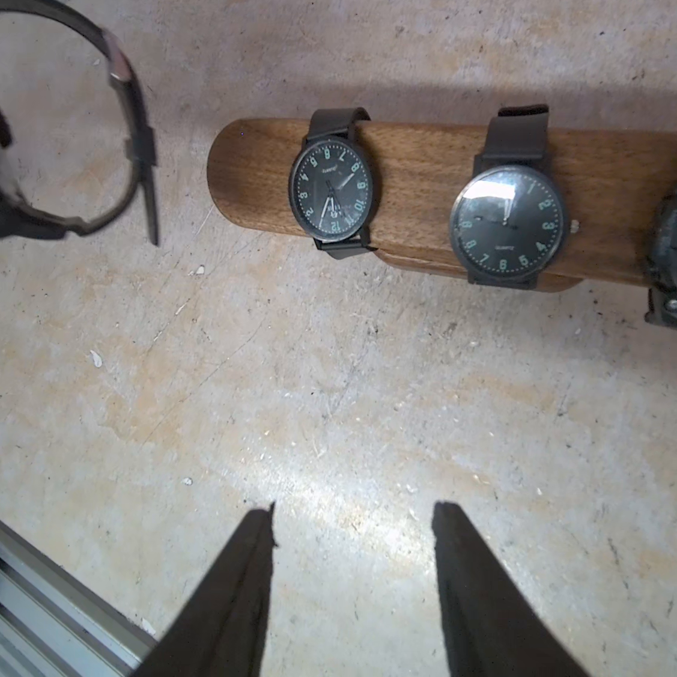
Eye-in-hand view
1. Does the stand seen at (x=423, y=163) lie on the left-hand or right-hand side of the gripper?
Right
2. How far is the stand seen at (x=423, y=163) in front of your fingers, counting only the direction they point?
4.3 in
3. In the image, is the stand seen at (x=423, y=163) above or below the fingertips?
Above
